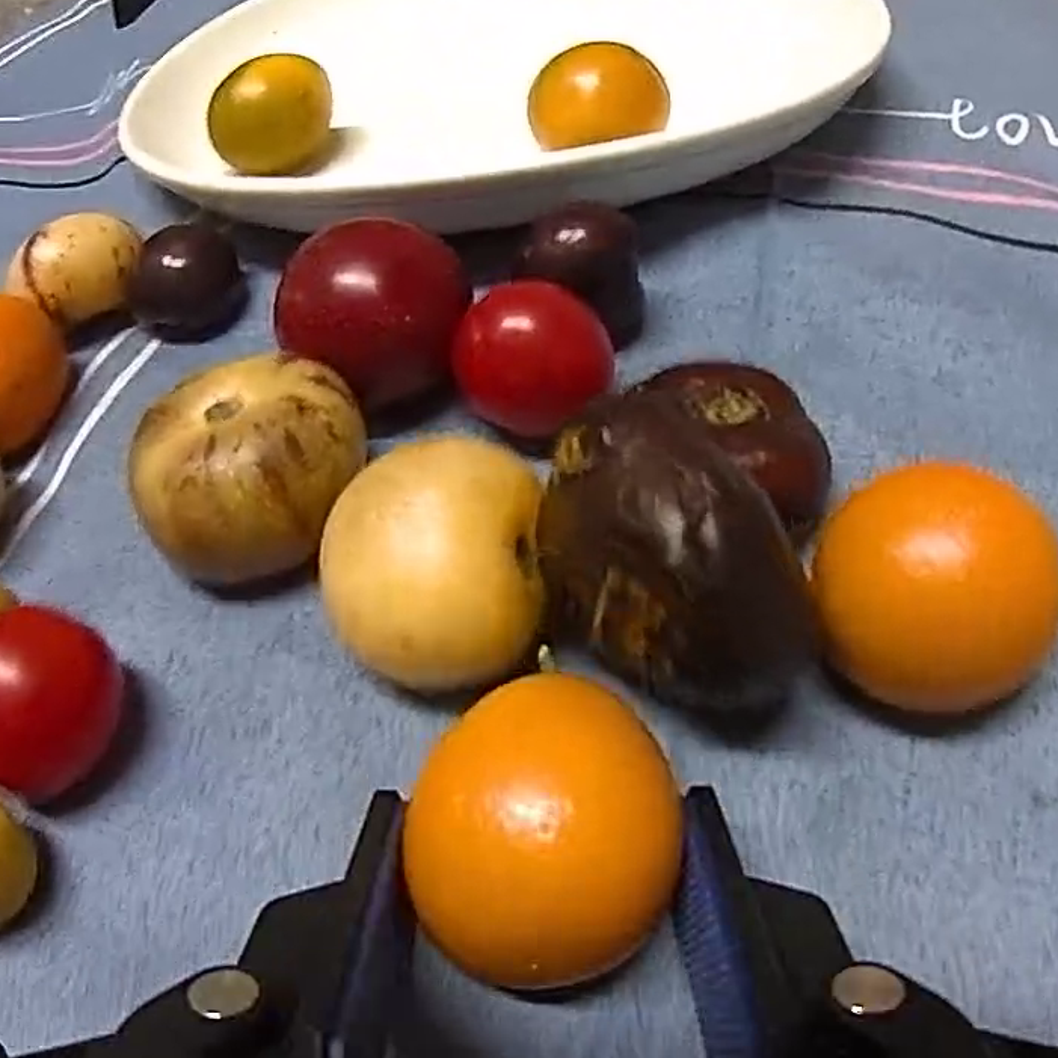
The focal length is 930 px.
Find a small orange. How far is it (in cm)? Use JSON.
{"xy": [544, 829], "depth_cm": 9.8}
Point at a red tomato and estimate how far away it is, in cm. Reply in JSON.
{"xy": [533, 356], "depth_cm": 16.7}
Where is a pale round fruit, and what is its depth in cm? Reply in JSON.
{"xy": [435, 565], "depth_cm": 13.0}
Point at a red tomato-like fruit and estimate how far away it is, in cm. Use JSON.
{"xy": [35, 704], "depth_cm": 12.9}
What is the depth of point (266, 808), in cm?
13.8
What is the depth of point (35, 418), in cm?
19.8
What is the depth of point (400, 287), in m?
0.171
